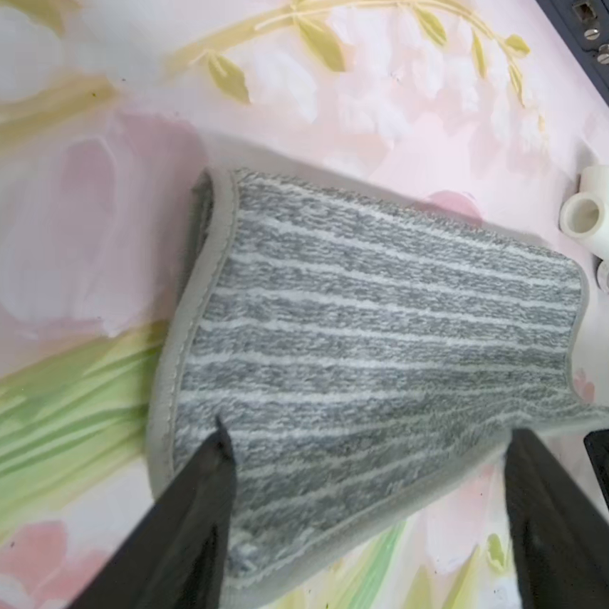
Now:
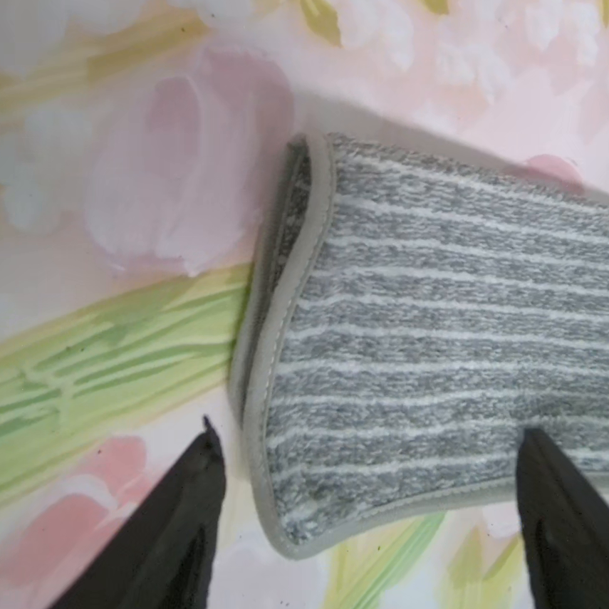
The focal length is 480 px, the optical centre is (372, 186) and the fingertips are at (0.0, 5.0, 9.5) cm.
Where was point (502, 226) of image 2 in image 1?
[401, 256]
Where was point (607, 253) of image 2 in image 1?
[494, 285]
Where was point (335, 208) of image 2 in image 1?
[238, 223]
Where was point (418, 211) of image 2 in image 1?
[321, 234]
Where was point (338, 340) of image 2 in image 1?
[244, 369]
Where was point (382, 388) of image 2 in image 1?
[291, 419]
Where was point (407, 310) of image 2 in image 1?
[313, 338]
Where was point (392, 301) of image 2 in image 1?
[299, 328]
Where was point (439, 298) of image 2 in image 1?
[345, 326]
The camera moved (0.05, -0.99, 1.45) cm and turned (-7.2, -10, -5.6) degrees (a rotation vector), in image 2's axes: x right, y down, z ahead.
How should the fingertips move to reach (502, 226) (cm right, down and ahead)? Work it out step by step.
In image 1: (401, 256)
Lens distortion: small, but non-square pixels can throw off triangulation
Depth ~ 20.3 cm
Right of the camera = (x - centre x) * depth / focal length = (502 - 372) * 20.3 / 480 = 5.5 cm
Down from the camera = (y - centre y) * depth / focal length = (226 - 186) * 20.3 / 480 = 1.7 cm
From the fingertips = (right, down, depth) - fingertips = (5.5, 1.7, 20.3) - (0.0, 5.0, 9.5) = (5.5, -3.3, 10.8) cm
Is that point where the fingertips would close? no
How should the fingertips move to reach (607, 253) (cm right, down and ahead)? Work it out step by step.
In image 1: (494, 285)
Lens distortion: small, but non-square pixels can throw off triangulation
Depth ~ 24.2 cm
Right of the camera ~ 11.9 cm
Down from the camera ~ 3.2 cm
From the fingertips = (right, down, depth) - fingertips = (11.9, 3.2, 24.2) - (0.0, 5.0, 9.5) = (11.9, -1.8, 14.7) cm
Is that point where the fingertips would close? no
